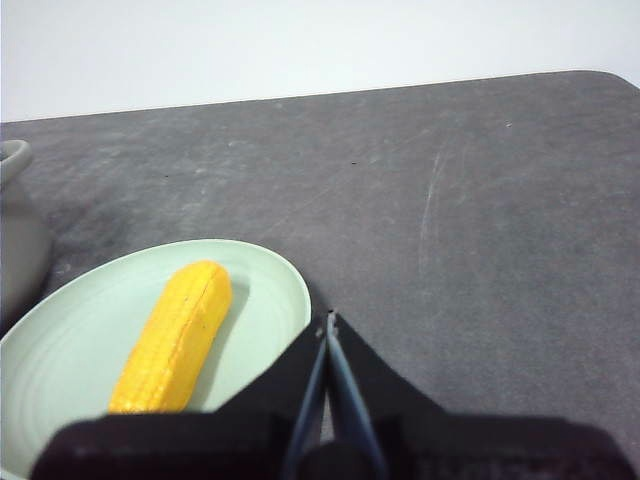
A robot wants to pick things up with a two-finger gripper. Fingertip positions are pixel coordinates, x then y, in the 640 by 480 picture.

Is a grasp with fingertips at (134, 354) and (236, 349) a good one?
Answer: Yes

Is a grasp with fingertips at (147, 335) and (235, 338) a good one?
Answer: Yes

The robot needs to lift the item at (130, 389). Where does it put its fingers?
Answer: [[121, 360], [250, 341]]

